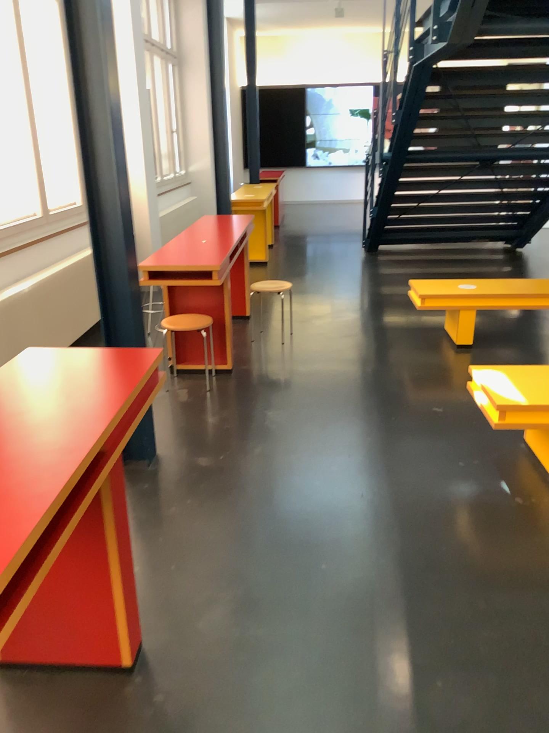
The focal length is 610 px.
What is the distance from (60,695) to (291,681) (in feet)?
2.34

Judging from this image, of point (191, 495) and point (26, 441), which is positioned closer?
point (26, 441)

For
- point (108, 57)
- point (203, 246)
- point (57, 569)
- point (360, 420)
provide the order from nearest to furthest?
1. point (57, 569)
2. point (108, 57)
3. point (360, 420)
4. point (203, 246)

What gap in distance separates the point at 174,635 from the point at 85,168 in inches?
77.7

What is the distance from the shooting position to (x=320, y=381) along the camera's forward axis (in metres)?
4.20

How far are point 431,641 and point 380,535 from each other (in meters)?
0.59

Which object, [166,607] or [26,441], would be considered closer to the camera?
[26,441]

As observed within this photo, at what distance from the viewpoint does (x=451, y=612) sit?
7.06ft

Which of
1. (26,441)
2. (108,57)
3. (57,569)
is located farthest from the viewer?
(108,57)

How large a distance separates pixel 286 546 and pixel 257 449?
34.0 inches

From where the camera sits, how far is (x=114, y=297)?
2881 millimetres

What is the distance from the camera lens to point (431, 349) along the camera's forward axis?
15.5 ft

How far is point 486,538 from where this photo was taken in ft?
8.36

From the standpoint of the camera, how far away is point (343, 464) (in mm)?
3145

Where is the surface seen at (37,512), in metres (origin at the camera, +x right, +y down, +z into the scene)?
(-0.49, 0.32, 1.25)

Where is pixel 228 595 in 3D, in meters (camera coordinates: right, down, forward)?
(-0.17, 0.88, 2.26)

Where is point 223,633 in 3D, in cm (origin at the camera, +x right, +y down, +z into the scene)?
(-17, 94, 209)

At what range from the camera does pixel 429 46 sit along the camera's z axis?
390 cm

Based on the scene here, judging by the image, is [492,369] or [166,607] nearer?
[166,607]

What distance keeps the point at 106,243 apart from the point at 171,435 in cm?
120

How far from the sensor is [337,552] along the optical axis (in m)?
2.48

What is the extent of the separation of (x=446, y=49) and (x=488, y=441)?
2492 mm

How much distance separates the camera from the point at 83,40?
2.54m
